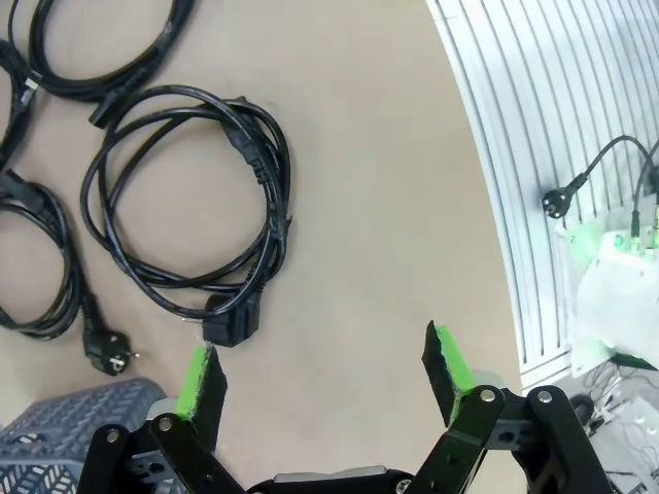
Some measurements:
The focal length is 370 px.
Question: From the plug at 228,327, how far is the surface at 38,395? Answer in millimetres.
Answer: 268

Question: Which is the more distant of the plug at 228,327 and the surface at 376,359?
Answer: surface at 376,359

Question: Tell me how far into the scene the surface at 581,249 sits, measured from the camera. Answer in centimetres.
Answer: 42

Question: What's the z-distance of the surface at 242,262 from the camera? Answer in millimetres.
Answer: 259

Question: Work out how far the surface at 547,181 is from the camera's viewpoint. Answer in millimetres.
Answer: 413

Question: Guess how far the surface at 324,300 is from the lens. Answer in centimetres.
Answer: 28

